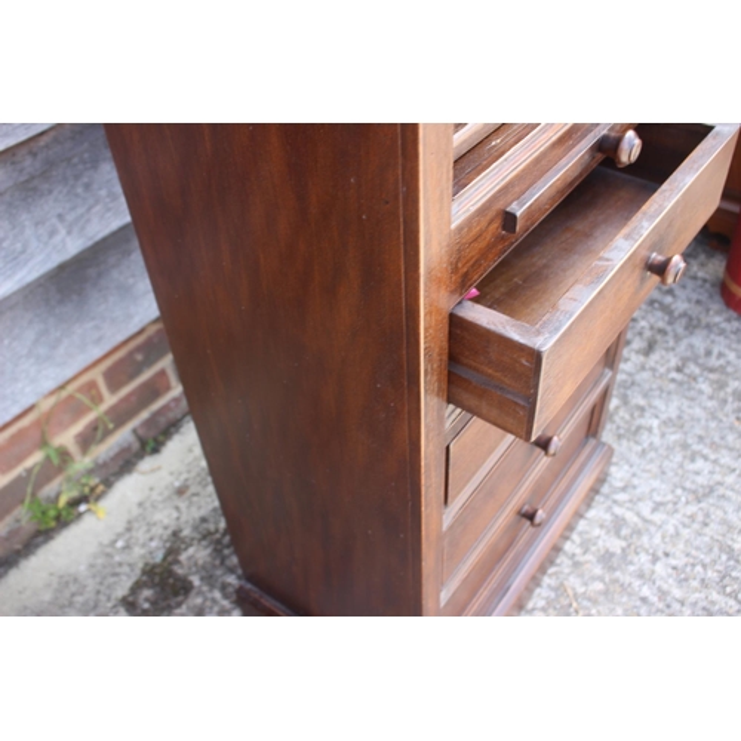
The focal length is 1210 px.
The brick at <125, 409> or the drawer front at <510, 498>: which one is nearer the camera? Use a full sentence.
Out of the brick at <125, 409> and the drawer front at <510, 498>, closest to the camera is the drawer front.
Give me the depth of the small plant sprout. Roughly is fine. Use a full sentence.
By my estimate, the small plant sprout is 1.7 m from the camera.
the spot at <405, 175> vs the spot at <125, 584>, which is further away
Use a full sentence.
Of the spot at <405, 175> and the spot at <125, 584>, the one sitting further away is the spot at <125, 584>.
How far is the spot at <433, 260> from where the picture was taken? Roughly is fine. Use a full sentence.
The spot at <433, 260> is at a depth of 1.0 m.
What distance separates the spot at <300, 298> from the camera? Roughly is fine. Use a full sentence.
In this image, the depth of the spot at <300, 298> is roughly 1.1 m.
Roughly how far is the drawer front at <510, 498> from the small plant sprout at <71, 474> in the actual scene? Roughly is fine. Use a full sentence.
A string stretched from the drawer front at <510, 498> to the small plant sprout at <71, 474> would measure 0.7 m.
